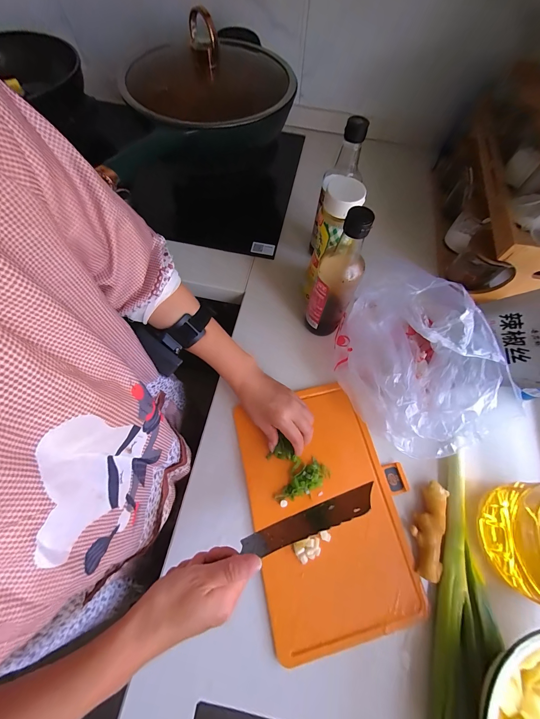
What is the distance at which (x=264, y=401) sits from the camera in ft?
1.288

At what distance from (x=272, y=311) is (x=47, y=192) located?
1.293 feet

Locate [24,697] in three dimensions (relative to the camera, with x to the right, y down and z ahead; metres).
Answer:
(-0.176, 0.242, 0.218)

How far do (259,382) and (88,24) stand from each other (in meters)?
0.993

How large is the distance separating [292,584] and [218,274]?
0.523 meters

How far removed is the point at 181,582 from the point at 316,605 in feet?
0.695

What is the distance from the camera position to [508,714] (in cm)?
32.4

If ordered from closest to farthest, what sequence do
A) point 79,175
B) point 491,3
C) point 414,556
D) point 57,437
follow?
point 57,437
point 79,175
point 414,556
point 491,3

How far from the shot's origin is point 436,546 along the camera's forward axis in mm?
387

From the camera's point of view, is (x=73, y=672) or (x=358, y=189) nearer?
(x=73, y=672)

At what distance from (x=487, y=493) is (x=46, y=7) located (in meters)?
1.390

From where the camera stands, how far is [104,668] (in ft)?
0.760

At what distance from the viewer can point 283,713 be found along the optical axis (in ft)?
1.159

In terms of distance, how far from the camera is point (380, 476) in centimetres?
43.5

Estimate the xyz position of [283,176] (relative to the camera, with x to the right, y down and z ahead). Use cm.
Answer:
(3.6, -46.3, 68.3)

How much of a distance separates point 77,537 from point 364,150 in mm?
992

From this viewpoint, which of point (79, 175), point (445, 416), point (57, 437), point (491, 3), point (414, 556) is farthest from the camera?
point (491, 3)

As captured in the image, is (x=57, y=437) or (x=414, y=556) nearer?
(x=57, y=437)

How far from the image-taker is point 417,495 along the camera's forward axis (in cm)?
43.1

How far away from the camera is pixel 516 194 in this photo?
1.521 ft

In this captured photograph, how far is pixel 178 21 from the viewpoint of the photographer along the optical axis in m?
0.592

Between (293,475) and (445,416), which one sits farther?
(293,475)

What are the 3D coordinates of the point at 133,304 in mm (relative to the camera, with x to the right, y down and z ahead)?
(-148, -62, 308)
